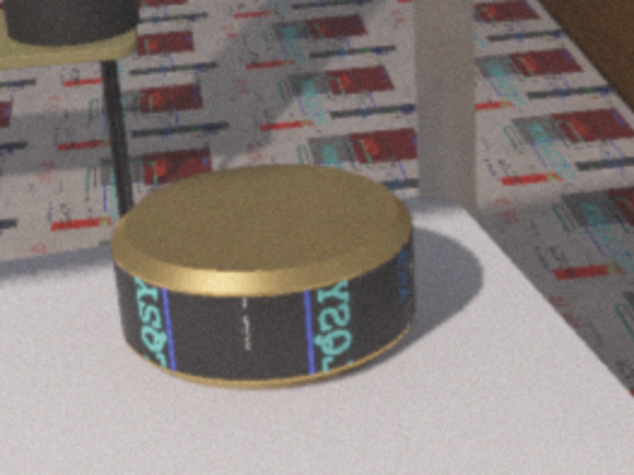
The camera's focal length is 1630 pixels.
How far back from the lens is the spot at (259, 336)? Answer in millimeters. A rough figure will do. 427
How far back from the lens is the spot at (476, 362)? Answer in millimeters. A rough figure will do. 445
How far back from the lens is the can at (266, 276)? Answer in millimeters. A rough figure will do. 424
How far back from the lens is the spot at (34, 459)? Answer in millimeters. A rough figure will do. 412
How far back from the lens is the spot at (107, 198)? Answer in millimeters. A rough figure will do. 1230
How far back from the lens is the spot at (570, 300)? Answer in millimeters. A rough figure will do. 1027
How far is the spot at (572, 300) from where the picture was taken? Answer in millimeters. A rough figure will do. 1027
